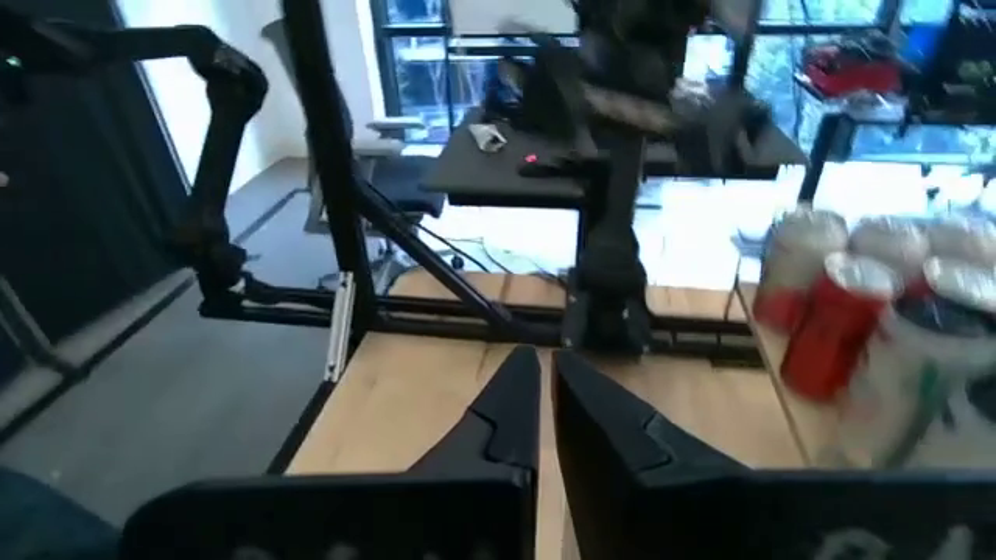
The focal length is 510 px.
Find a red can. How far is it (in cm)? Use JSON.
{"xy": [859, 285], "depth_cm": 38.9}
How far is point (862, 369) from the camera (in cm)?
33.7
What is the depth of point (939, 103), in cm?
190.6
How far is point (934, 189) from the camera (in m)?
3.00
